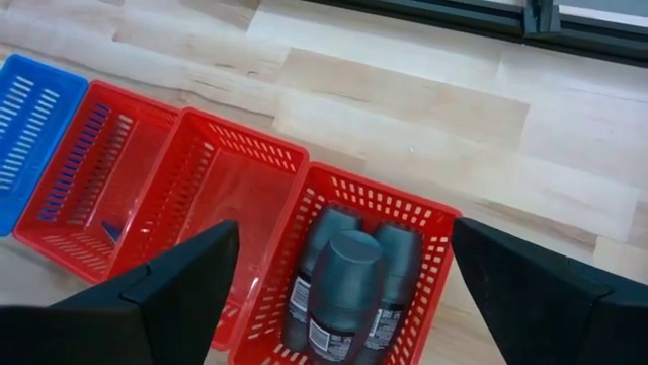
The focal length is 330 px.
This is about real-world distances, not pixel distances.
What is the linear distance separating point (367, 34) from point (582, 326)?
0.298m

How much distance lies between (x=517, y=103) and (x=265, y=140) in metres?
0.207

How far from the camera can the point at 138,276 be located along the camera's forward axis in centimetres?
6.7

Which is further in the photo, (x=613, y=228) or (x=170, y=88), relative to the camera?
(x=170, y=88)

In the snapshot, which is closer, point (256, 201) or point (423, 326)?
point (423, 326)

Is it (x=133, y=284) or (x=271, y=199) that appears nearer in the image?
(x=133, y=284)

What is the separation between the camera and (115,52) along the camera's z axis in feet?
1.202

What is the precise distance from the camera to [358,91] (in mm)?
299

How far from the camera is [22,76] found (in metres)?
0.327

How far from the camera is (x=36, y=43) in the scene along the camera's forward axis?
0.394 m

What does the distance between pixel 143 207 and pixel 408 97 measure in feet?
0.773

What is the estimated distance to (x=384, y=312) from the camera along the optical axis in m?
0.220

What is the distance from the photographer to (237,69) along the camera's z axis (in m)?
0.330

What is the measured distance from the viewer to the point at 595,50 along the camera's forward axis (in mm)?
260

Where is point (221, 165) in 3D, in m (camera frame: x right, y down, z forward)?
(-0.094, -0.015, 0.307)

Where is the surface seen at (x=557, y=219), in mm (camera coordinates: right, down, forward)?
(177, 28, 245)

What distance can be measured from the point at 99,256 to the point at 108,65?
0.708 feet

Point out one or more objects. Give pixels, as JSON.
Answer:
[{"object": "dark razor", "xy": [111, 232]}]
